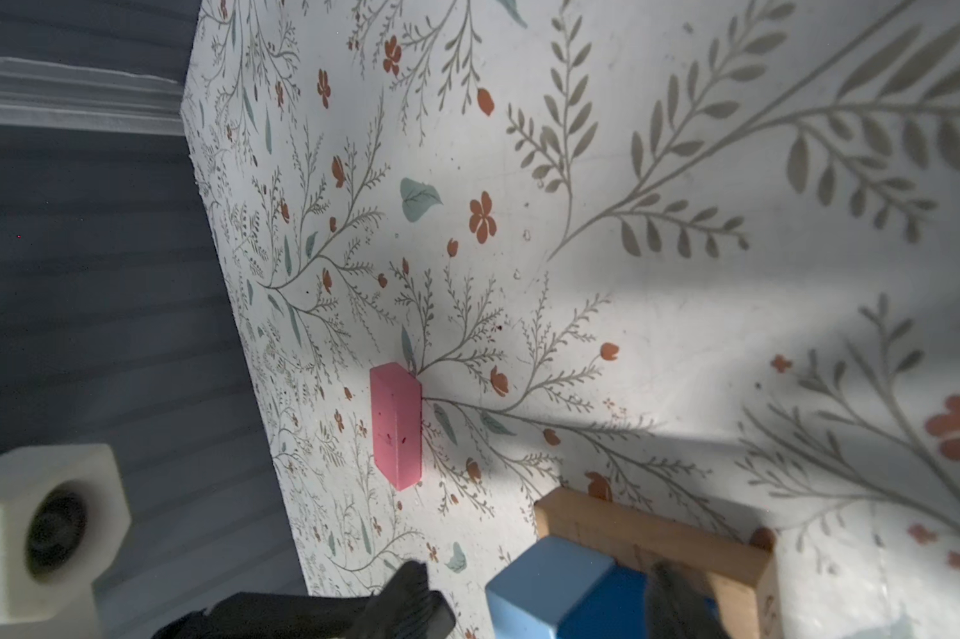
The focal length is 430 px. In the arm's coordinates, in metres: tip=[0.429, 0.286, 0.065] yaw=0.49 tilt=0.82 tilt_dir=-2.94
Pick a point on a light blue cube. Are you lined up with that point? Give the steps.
Light blue cube: at (549, 579)
Spot straight below the gripper: (660, 483)
Gap right in the picture ≈ -0.016 m
Gap up in the picture ≈ -0.023 m
Picture right, in the arm's axes = (cos(yaw), sin(yaw)) = (cos(0.49), sin(0.49)) = (0.882, 0.471)
Picture up, in the arm's axes = (-sin(yaw), cos(yaw)) = (-0.471, 0.882)
Move = gap right · picture right + gap up · picture up = -0.016 · (0.882, 0.471) + (-0.023) · (-0.471, 0.882) = (-0.003, -0.028) m
New position = tip + move = (0.429, 0.286) + (-0.003, -0.028) = (0.426, 0.258) m
Distance to move = √((-0.003)² + (-0.028)²) = 0.028 m
Lined up (within 0.02 m)? 0.028 ≥ 0.02, so no
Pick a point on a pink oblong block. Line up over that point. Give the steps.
Pink oblong block: at (396, 387)
Spot straight below the gripper: (660, 483)
Gap right in the picture ≈ -0.141 m
Gap up in the picture ≈ -0.005 m (measured parallel to the ground, though from here the point appears above the landing spot)
Picture right, in the arm's axes = (cos(yaw), sin(yaw)) = (cos(0.49), sin(0.49)) = (0.882, 0.471)
Picture up, in the arm's axes = (-sin(yaw), cos(yaw)) = (-0.471, 0.882)
Move = gap right · picture right + gap up · picture up = -0.141 · (0.882, 0.471) + (-0.005) · (-0.471, 0.882) = (-0.122, -0.071) m
New position = tip + move = (0.429, 0.286) + (-0.122, -0.071) = (0.307, 0.215) m
Distance to move = √((-0.122)² + (-0.071)²) = 0.141 m
Lined up before the move (within 0.02 m)? 0.141 ≥ 0.02, so no
